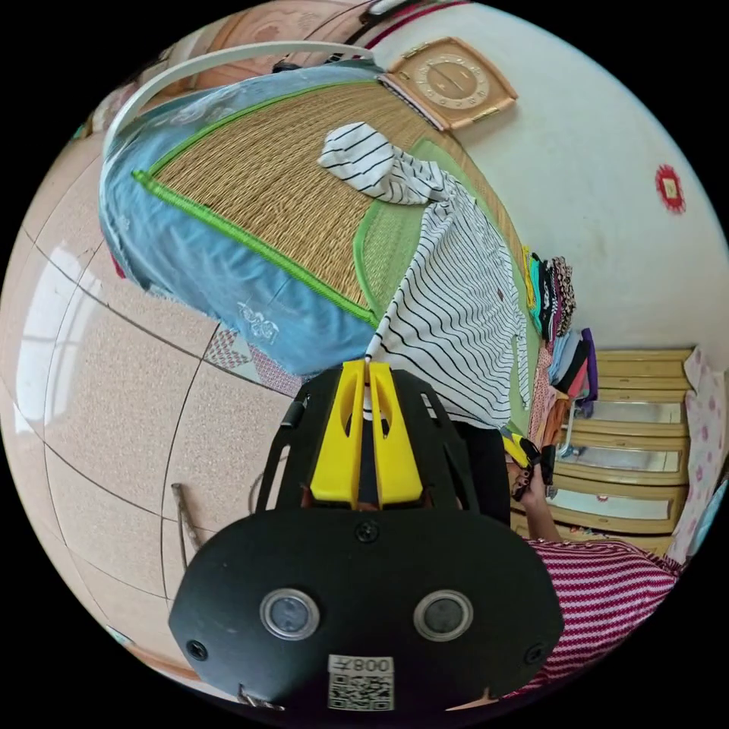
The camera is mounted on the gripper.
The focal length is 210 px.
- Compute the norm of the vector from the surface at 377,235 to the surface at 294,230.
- roughly 122mm
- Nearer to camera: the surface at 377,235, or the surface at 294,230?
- the surface at 294,230
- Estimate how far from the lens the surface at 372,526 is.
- roughly 49mm
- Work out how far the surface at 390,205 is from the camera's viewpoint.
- roughly 279mm
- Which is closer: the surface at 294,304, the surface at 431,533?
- the surface at 431,533
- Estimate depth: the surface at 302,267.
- roughly 193mm
